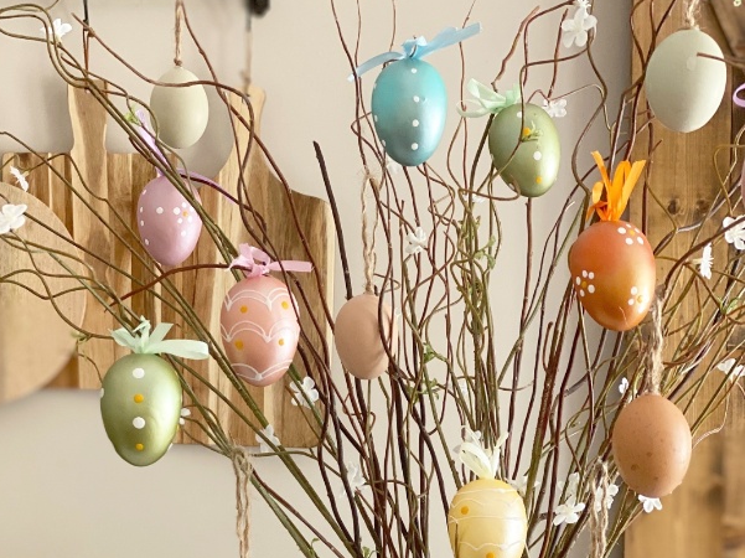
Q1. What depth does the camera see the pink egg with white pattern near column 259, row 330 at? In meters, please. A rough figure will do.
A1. 0.87 m

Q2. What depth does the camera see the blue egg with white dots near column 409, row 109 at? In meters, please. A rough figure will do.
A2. 0.87 m

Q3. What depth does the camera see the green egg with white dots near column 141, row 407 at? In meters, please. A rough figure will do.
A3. 0.85 m

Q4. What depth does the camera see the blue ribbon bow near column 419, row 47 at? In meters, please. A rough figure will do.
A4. 0.89 m

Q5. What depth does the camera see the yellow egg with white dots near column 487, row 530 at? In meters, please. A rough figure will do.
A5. 0.84 m

